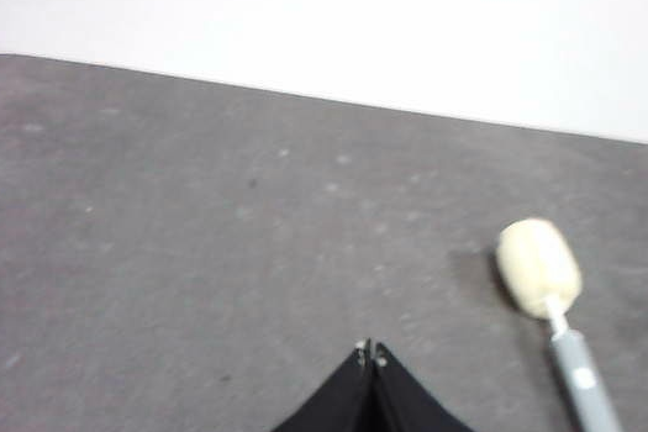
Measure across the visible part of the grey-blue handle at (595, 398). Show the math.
Real size ≈ 2.3 cm
Edges: (575, 407), (608, 394)
Size in pixels = sqrt((608 - 575)^2 + (407 - 394)^2) = 35 px
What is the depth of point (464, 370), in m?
0.368
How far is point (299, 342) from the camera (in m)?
0.358
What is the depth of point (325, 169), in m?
0.583
